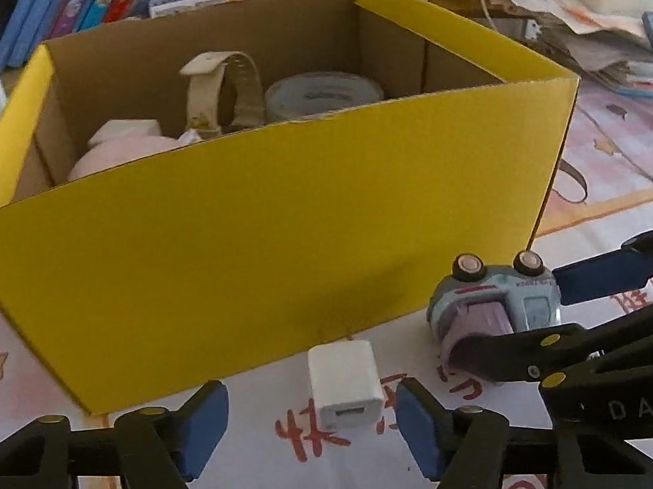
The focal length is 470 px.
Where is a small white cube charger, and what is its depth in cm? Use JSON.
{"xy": [346, 384], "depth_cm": 17.6}
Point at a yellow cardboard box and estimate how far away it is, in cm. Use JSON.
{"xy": [264, 222], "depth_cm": 15.1}
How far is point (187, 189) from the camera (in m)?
0.131
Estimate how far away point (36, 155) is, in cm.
19.6
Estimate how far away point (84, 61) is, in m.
0.262
